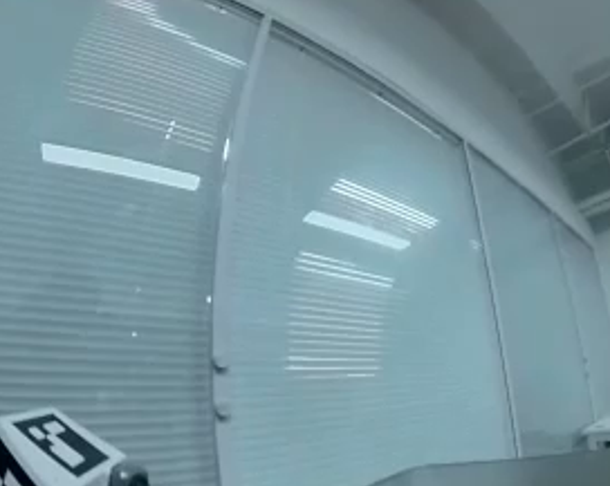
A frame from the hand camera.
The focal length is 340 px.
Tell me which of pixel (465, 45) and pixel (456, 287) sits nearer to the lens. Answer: pixel (456, 287)
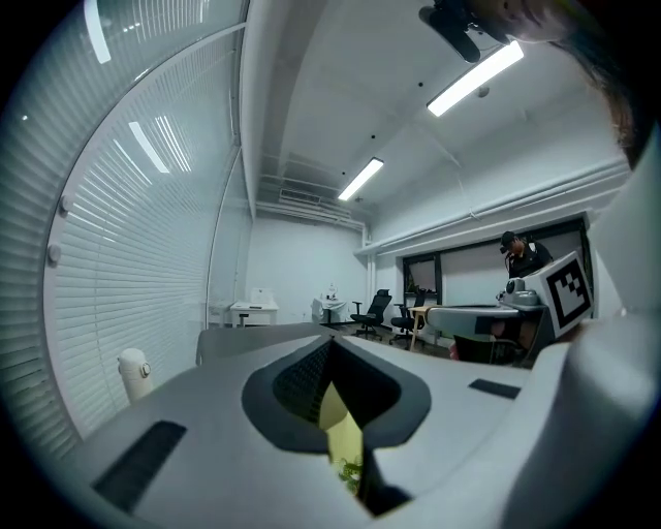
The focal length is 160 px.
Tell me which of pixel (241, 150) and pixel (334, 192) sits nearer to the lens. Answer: pixel (241, 150)
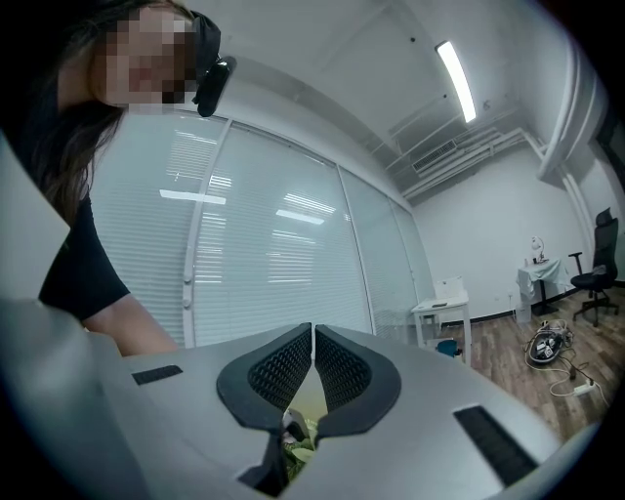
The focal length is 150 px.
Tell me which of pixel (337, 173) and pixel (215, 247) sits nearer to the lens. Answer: pixel (215, 247)
